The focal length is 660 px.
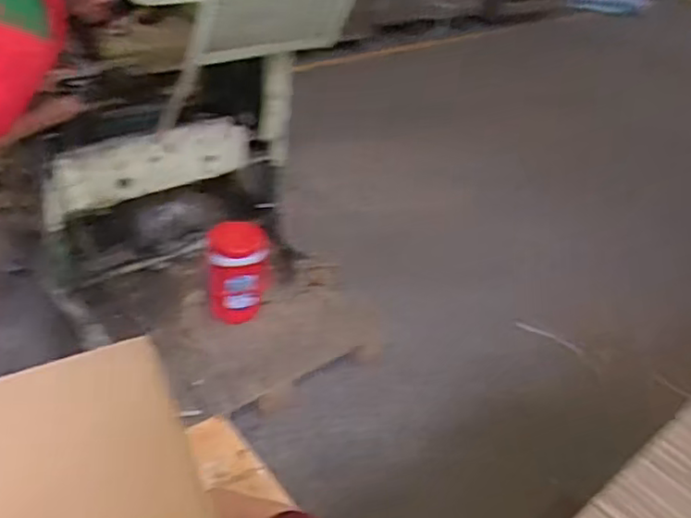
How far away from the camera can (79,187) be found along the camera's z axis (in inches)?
60.45

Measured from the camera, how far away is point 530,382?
5.784 feet

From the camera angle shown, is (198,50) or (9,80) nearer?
(9,80)

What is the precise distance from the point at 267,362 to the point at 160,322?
0.318 m

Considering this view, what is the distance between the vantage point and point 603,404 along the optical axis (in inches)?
67.80

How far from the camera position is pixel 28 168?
59.12 inches

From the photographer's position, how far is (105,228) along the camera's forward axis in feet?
5.442

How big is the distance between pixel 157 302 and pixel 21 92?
90.7 cm

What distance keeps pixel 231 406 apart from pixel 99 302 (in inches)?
18.54

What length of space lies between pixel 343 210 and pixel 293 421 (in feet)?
3.640

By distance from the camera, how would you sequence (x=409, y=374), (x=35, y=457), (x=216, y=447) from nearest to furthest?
(x=35, y=457) < (x=216, y=447) < (x=409, y=374)

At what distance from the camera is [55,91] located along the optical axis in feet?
4.486

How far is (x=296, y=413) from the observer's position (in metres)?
1.749

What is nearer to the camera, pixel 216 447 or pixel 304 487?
pixel 216 447

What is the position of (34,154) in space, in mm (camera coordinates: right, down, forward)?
(-699, -234, 1474)

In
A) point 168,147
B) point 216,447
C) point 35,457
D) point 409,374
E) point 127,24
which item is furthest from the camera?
point 409,374

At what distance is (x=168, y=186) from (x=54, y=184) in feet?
1.011

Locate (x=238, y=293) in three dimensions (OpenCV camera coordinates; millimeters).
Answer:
(-286, 92, 1746)

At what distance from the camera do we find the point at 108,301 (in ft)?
5.617

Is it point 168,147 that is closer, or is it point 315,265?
point 168,147

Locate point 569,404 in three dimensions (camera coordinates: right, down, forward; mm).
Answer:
(616, 401, 1804)

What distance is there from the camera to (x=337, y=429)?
5.627 feet

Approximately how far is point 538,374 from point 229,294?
2.827ft
